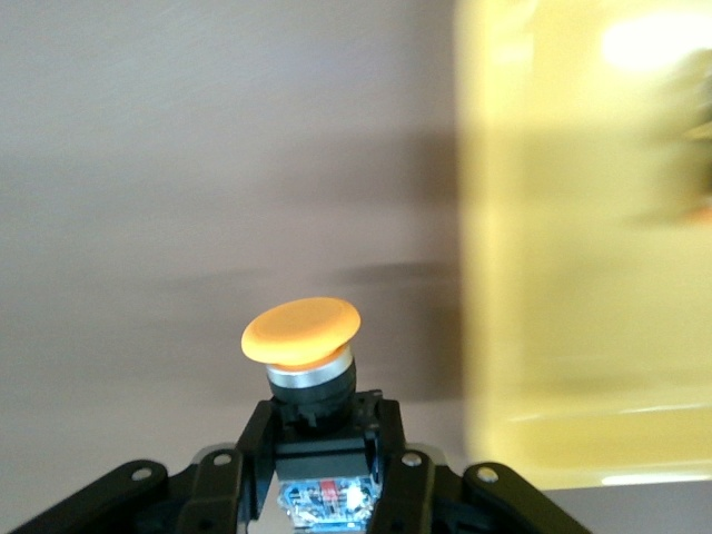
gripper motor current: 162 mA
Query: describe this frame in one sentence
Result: A wrist-view shot of a black gripper with an orange domed cap just beyond it, over a blurry grey surface with a translucent yellow tray-like object on the right.
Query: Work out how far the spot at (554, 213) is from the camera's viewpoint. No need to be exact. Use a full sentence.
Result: From the lens, the spot at (554, 213) is about 20 centimetres away.
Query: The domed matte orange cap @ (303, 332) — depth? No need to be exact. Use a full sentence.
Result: Measured from the camera, the domed matte orange cap @ (303, 332) is 13 centimetres away.
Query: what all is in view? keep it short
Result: Black gripper parts, an orange domed cap, a yellow tray-like object and a grey surface.
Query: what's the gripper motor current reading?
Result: 162 mA
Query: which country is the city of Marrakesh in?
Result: Morocco
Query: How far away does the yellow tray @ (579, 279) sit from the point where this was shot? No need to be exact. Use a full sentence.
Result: The yellow tray @ (579, 279) appears at a camera distance of 21 centimetres.
